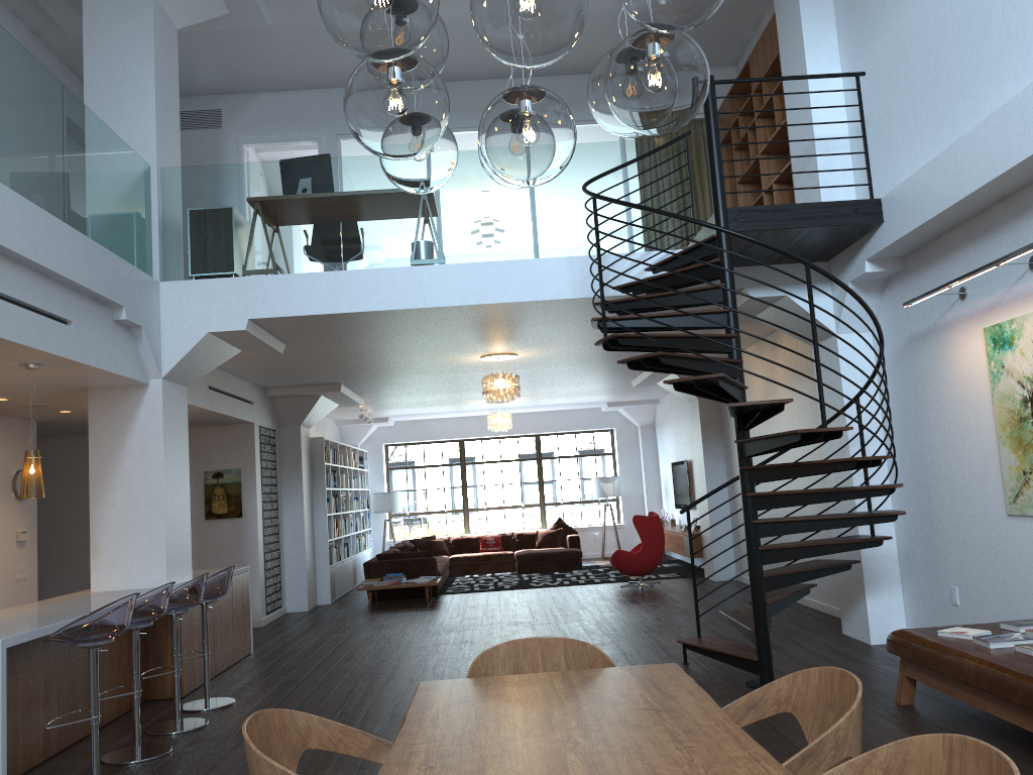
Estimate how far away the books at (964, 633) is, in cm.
501.6
